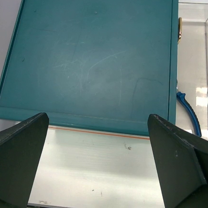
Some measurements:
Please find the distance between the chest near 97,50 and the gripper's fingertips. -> Close to 11.9 cm.
